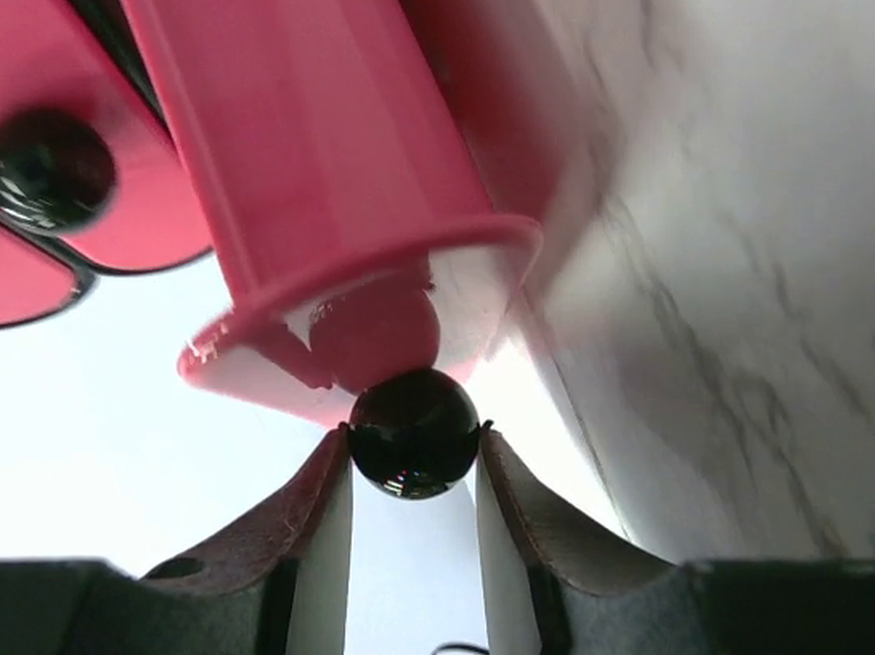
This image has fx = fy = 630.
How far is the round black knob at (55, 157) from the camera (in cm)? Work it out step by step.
True size: about 3.0 cm
Opposite edges: (20, 227), (75, 118)
Size in the image = sqrt((75 - 20)^2 + (227 - 118)^2) = 122 px
Depth = focal length * true size / size in the image = 630 * 3.0 / 122 = 15.5 cm
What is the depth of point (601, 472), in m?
0.133
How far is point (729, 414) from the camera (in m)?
0.070
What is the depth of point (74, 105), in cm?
15.4
